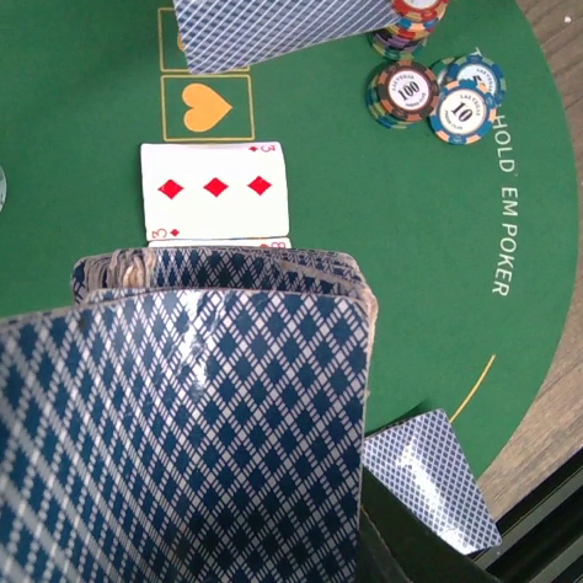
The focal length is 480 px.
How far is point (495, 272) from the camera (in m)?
0.303
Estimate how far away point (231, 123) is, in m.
0.298
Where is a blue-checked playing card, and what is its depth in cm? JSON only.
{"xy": [231, 30], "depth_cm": 18.7}
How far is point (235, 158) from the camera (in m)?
0.287
